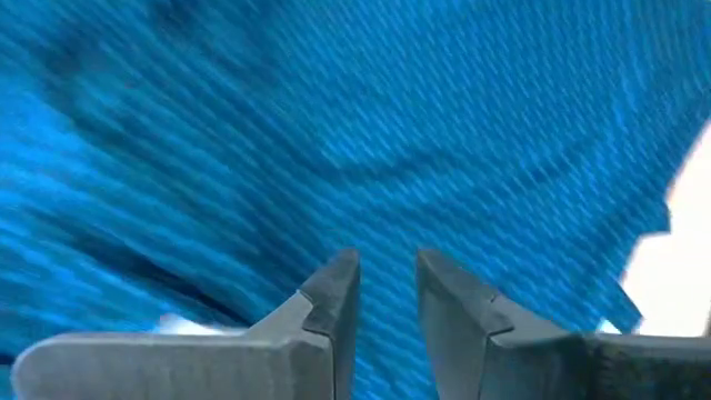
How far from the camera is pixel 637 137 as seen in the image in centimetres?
36.3

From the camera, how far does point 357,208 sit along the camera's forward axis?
30.3 cm

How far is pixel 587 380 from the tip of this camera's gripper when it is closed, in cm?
7.2

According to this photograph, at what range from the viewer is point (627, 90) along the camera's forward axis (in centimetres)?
36.2

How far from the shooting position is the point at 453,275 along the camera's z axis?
0.276 ft

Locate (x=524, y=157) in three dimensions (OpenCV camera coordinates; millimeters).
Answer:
(156, -43, 336)

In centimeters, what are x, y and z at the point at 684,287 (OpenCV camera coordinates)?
(34.6, 8.9, 37.7)

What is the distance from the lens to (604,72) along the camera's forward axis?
35.7 centimetres

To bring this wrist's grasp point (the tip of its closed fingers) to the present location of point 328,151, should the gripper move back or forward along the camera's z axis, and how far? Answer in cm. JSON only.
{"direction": "forward", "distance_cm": 18.8}

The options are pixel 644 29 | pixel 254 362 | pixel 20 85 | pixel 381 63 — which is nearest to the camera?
pixel 254 362

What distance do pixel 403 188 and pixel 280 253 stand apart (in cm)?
11.7

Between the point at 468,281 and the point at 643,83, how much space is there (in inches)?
16.44

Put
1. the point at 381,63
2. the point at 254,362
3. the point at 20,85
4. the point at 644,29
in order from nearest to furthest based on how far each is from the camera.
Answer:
the point at 254,362 → the point at 20,85 → the point at 381,63 → the point at 644,29

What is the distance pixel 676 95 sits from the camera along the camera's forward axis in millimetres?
375

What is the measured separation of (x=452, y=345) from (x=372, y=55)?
0.278 meters

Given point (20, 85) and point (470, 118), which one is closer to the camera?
point (20, 85)

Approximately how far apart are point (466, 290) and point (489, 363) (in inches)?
0.68

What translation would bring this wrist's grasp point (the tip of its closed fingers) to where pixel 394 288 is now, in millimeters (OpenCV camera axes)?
(21, 54, 198)

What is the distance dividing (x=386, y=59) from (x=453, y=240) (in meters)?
0.169

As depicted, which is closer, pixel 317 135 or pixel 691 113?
pixel 317 135

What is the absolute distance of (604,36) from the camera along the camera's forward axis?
1.172ft

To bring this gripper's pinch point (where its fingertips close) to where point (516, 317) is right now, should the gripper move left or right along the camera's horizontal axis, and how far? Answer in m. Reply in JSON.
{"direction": "right", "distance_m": 0.019}

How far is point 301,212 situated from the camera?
0.950ft

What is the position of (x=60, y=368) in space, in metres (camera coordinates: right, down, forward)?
(-0.029, 0.016, 0.035)

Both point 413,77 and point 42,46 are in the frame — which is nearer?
point 42,46

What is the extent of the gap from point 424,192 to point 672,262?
288 millimetres

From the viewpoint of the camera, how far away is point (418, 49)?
1.032 ft
